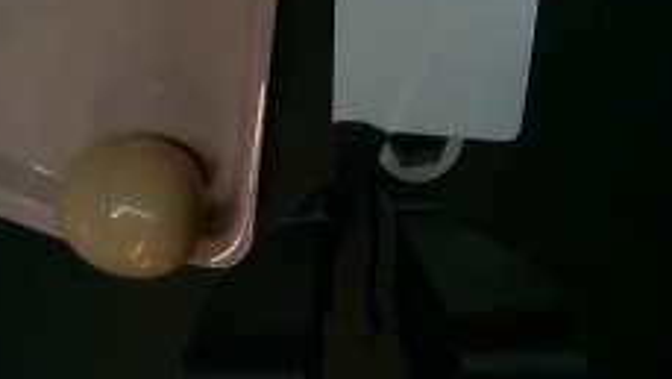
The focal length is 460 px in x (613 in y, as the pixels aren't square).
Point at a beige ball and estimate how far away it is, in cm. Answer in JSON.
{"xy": [130, 207], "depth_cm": 16.3}
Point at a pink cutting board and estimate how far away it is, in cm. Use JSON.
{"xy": [159, 7], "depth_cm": 16.9}
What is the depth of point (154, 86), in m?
0.18
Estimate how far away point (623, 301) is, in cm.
19.1
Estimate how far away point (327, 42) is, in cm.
16.8
